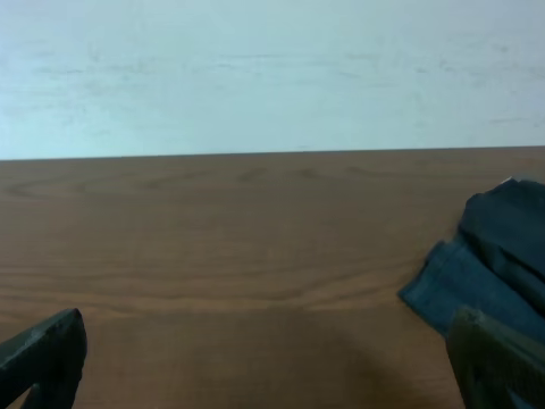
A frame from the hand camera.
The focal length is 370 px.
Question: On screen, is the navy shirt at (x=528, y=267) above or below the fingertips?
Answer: above

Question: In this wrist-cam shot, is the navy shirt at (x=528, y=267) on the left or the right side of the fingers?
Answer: right

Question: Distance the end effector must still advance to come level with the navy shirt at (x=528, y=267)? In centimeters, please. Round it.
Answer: 18

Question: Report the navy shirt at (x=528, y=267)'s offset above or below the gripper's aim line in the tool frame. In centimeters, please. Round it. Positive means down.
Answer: 10

